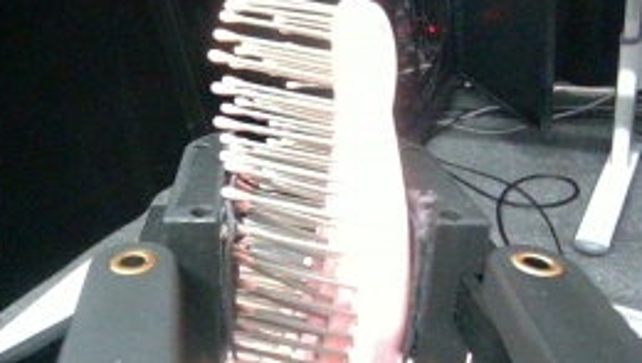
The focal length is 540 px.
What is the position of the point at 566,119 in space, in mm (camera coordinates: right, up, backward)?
(784, 204, -1845)

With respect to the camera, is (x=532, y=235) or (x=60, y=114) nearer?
(x=60, y=114)

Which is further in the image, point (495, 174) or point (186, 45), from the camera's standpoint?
point (495, 174)

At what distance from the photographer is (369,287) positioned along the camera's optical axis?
8.4 centimetres

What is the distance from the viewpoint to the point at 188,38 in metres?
1.359

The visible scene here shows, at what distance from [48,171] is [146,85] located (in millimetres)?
354

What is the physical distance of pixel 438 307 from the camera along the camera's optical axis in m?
0.084

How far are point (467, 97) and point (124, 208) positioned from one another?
4.351ft

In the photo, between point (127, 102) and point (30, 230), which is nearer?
point (30, 230)

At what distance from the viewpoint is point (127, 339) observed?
0.057m

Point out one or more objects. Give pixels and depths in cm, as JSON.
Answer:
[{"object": "pink plastic hairbrush", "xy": [369, 225], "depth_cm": 8.4}]

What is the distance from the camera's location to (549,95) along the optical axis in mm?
1578

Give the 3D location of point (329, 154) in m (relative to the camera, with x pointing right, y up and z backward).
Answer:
(0.001, 0.005, -0.092)

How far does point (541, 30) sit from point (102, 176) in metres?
1.220

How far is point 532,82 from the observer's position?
1.607m

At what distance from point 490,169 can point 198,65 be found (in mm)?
911

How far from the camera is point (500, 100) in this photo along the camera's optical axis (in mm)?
1788

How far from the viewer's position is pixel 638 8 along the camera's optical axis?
1.314 metres
